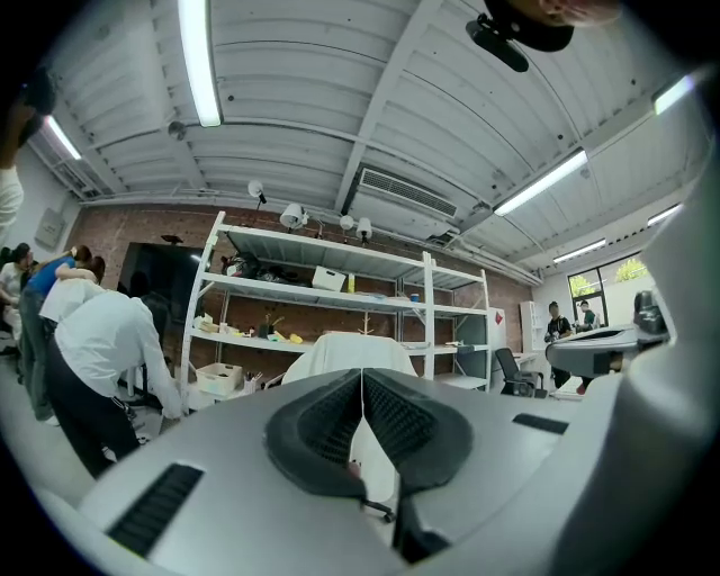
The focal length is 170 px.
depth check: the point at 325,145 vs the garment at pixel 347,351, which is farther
the point at 325,145
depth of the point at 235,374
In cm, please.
102.4 cm
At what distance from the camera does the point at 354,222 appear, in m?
2.055 m
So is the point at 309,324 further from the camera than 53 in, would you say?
yep
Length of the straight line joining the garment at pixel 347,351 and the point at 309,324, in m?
1.308 m
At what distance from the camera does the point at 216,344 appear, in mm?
1348 mm
